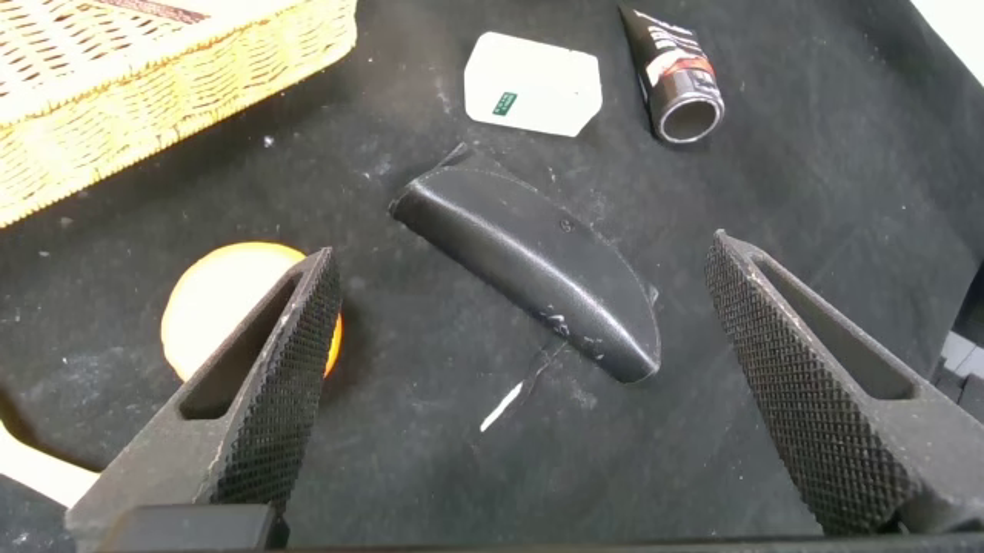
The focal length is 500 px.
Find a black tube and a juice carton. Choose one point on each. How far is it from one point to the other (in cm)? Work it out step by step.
Black tube: at (675, 69), depth ≈ 35.6 cm
Juice carton: at (532, 85), depth ≈ 30.1 cm
Offset in the image plane ≈ 11.4 cm
Depth offset = 35.6 − 30.1 = 5.5 cm
Straight-line distance = √(offset in the image plane² + depth offset²) = √(11.4² + 5.5²) = 12.7 cm
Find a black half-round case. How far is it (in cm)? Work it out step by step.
Location: (529, 269)
Opposite edges: (423, 173), (660, 344)
Size in pixels = √((660 − 423)² + (344 − 173)²) = 292 px
Real size ≈ 16.5 cm
Depth = focal length × real size / size in pixels = 500 × 16.5 / 292 = 28.3 cm
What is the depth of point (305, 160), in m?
0.284
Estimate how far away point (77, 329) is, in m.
0.225
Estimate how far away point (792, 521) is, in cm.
32.5
